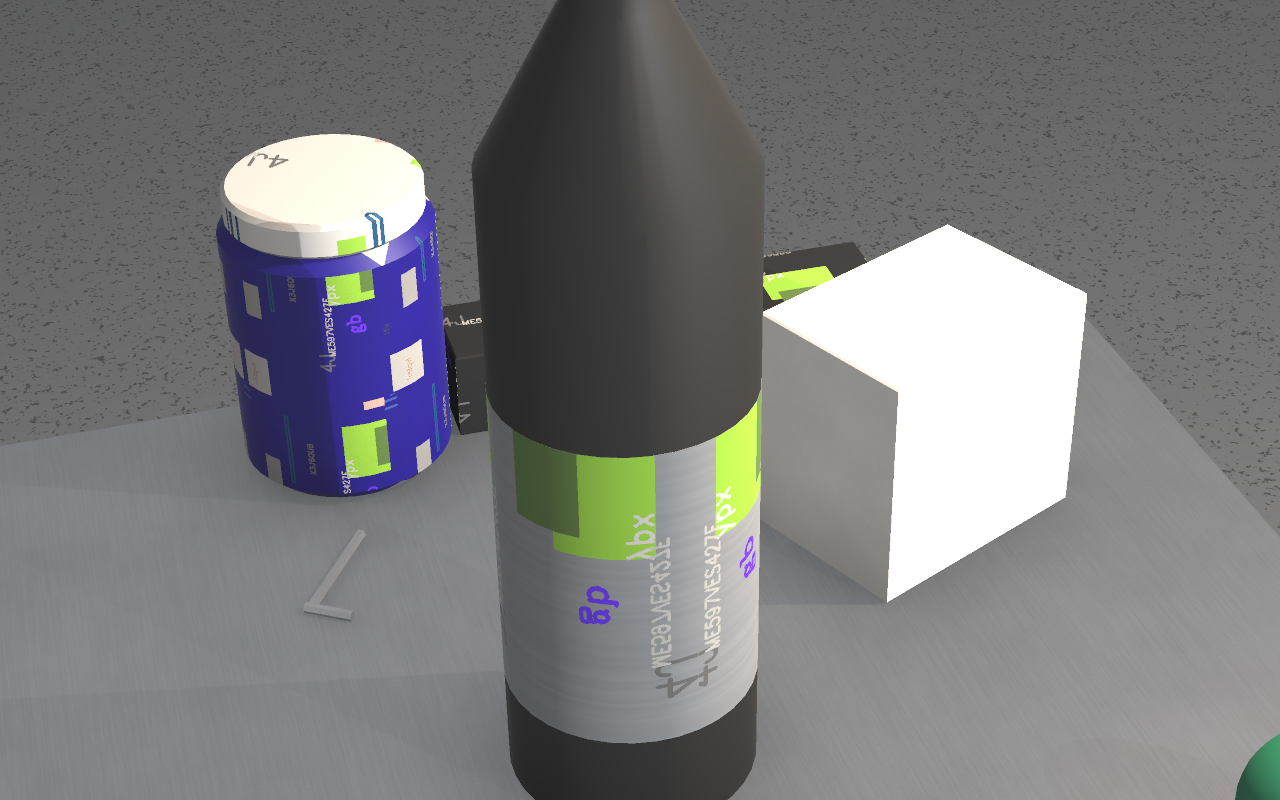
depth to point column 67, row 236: 277.0 centimetres
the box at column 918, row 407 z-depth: 82.8 centimetres
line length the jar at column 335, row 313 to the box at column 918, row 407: 22.9 centimetres
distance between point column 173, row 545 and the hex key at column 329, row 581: 7.3 centimetres
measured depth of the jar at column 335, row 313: 87.9 centimetres
